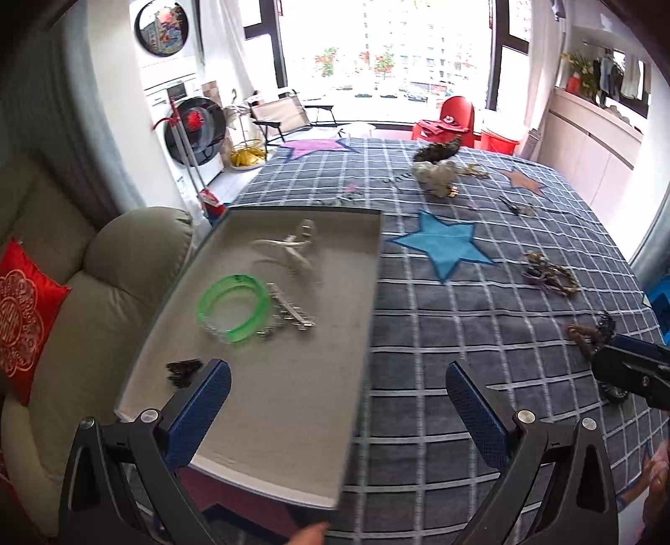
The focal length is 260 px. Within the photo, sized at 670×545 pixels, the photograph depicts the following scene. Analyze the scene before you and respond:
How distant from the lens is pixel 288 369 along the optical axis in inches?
8.17

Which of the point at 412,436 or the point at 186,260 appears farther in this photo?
the point at 186,260

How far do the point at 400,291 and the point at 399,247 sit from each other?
6.8 centimetres

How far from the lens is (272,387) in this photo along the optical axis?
0.198 metres

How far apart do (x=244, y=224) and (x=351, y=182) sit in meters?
0.191

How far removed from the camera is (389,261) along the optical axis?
0.283 m

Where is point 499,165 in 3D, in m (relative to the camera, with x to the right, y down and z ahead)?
(0.375, -0.281, 0.466)

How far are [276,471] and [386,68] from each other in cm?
231.9

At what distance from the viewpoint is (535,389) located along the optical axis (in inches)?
6.74

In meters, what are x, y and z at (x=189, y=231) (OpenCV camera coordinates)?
(-0.338, -0.127, 0.513)

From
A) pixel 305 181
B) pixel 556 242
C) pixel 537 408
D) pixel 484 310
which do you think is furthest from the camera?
pixel 305 181

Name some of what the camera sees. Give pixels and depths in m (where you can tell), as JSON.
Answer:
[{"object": "sofa", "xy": [105, 273]}, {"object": "green bangle", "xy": [234, 308]}, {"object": "tray", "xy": [369, 294], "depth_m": 0.252}, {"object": "silver hair clip", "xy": [294, 315], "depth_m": 0.234}]

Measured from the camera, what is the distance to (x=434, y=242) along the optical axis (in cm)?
29.9

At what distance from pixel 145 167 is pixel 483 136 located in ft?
6.984

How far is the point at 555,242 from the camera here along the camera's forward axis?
0.954 feet

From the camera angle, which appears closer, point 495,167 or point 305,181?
point 305,181

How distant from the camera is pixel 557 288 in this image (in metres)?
0.238

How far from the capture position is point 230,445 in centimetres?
16.6
